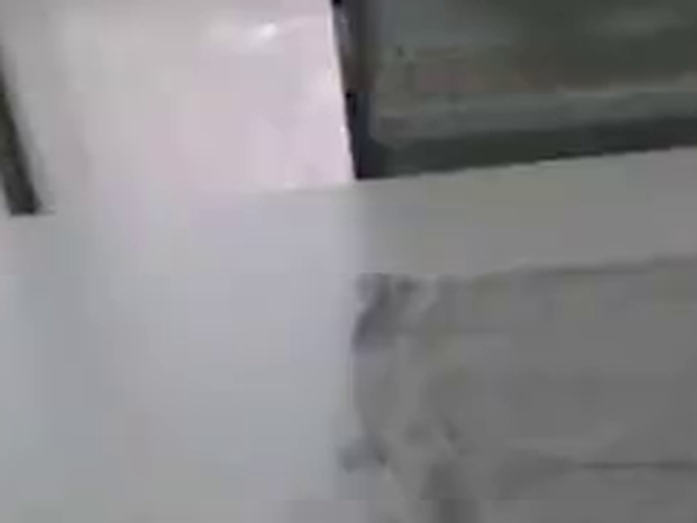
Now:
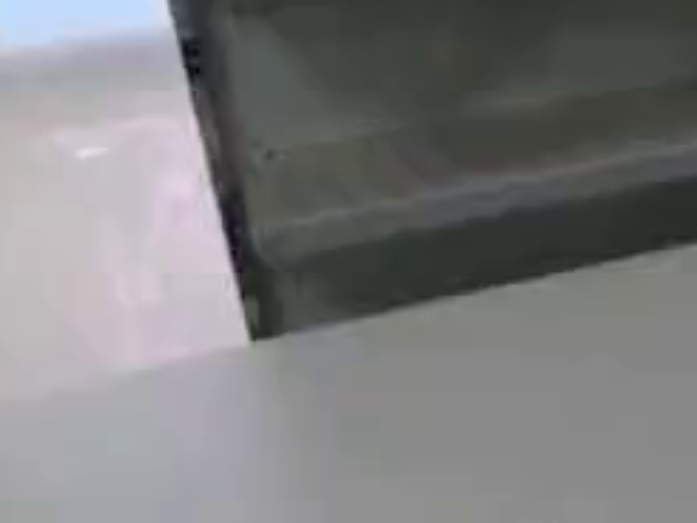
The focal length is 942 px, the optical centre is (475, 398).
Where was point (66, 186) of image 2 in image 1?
[224, 65]
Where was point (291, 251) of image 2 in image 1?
[405, 135]
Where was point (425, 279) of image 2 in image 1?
hidden
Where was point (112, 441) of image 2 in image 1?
[231, 234]
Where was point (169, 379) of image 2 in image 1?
[277, 202]
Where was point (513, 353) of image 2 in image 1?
[525, 208]
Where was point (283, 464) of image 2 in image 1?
[342, 256]
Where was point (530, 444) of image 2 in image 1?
[509, 260]
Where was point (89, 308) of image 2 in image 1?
[232, 176]
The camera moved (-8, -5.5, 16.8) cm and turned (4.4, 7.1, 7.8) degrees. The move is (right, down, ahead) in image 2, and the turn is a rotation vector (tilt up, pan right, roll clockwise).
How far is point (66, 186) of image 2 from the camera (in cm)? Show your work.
Match in image 1: (224, 65)
Lens distortion: small
With the camera's turn undone = (224, 65) rotated by (-4.4, -7.1, -7.8) degrees = (62, 177)
Shift in y = 177 - 186 = -9 px, too small to triangulate
Estimated depth ≈ 152.2 cm
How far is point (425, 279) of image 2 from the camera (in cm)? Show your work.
Match in image 1: hidden, so can't triangulate
Estimated depth ≈ 147.6 cm
